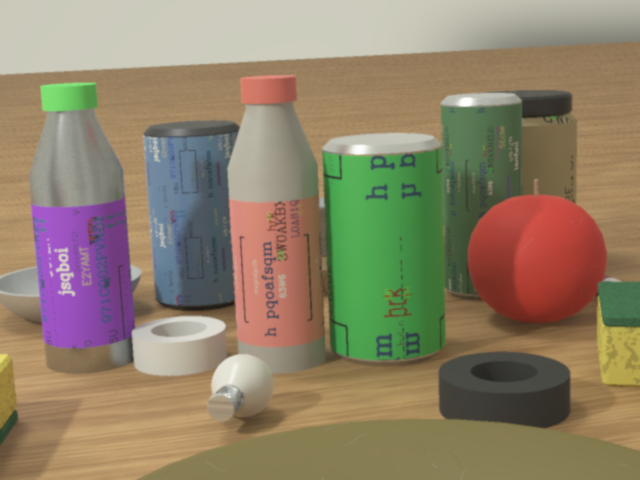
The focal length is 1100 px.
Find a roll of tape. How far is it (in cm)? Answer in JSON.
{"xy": [182, 349], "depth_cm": 60.0}
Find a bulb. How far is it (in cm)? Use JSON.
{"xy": [240, 388], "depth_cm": 51.6}
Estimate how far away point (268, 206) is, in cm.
58.1
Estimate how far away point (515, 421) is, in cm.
50.0
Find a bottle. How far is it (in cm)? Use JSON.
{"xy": [276, 231], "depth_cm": 58.4}
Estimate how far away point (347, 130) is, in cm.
184.9
